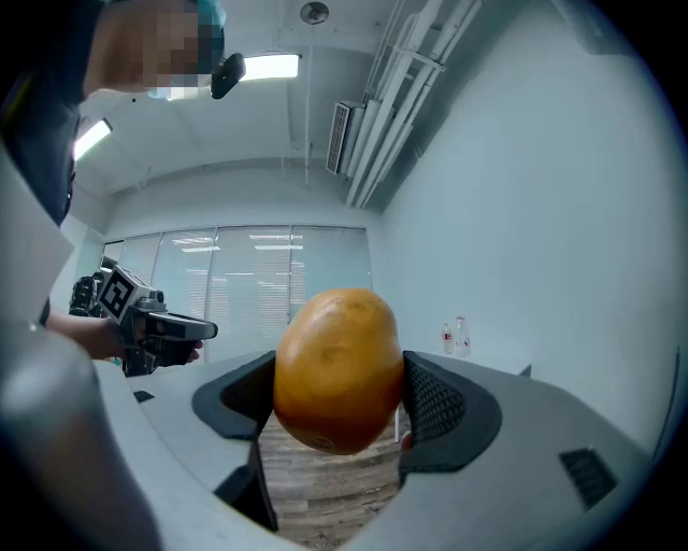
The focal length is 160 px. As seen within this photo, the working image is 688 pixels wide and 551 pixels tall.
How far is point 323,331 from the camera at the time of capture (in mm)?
68

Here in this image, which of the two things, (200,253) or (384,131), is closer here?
(384,131)

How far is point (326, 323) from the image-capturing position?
0.233ft

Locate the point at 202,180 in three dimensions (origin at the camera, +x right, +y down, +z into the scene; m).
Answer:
(-2.573, -1.694, 2.180)

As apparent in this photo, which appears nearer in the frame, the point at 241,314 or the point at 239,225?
the point at 241,314

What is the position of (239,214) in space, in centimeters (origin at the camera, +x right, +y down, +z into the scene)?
(-157.9, -88.1, 214.9)

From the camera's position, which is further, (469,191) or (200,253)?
(200,253)

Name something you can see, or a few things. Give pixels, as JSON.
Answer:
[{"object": "food", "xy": [338, 366]}]

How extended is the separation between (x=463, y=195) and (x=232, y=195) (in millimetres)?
3056

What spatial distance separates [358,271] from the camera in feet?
7.448

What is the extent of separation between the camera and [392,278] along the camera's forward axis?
219.7 centimetres

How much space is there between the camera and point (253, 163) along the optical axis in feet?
7.579

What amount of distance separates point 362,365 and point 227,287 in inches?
93.76

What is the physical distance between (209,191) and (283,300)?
2348mm

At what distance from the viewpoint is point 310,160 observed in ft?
8.042

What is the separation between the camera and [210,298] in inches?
70.46

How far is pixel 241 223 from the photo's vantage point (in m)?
2.114

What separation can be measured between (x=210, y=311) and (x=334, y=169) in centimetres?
248.3
